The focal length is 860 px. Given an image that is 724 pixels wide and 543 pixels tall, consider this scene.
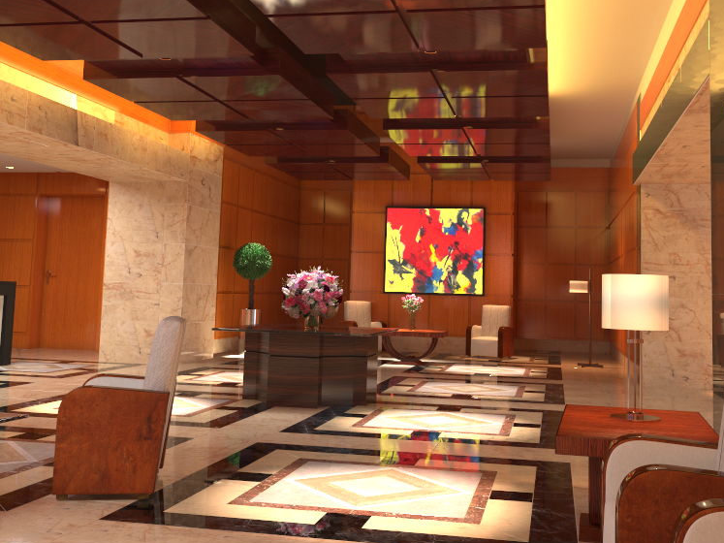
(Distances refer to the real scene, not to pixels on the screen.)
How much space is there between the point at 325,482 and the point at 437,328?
11.8 m

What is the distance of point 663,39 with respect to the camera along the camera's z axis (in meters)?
9.23

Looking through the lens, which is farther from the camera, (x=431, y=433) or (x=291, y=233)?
(x=291, y=233)

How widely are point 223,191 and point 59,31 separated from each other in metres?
8.06

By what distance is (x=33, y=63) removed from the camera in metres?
9.70

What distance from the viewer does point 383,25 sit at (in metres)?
6.79

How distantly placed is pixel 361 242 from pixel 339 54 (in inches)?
356

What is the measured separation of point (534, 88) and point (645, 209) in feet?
12.2

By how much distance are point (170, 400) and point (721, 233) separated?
11.8 feet

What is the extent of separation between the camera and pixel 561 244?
60.9 feet

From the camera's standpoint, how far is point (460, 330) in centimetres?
1680

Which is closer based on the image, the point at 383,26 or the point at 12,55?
the point at 383,26

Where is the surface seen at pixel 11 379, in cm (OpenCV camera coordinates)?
(-412, 126, 1035)

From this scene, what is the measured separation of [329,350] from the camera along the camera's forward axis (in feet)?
28.5

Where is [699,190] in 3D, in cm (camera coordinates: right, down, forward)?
(457, -109, 1145)

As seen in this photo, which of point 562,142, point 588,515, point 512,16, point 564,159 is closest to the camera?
point 588,515

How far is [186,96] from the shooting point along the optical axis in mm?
9641

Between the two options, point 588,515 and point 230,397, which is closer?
point 588,515

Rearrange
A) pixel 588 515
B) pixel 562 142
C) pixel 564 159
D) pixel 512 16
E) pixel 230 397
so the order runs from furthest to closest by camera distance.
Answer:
pixel 564 159, pixel 562 142, pixel 230 397, pixel 512 16, pixel 588 515

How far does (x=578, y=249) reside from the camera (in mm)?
18489

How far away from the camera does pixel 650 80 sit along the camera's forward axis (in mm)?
10278

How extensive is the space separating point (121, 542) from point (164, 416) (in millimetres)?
875

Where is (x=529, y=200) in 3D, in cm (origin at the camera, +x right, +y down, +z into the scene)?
(369, -157, 1873)
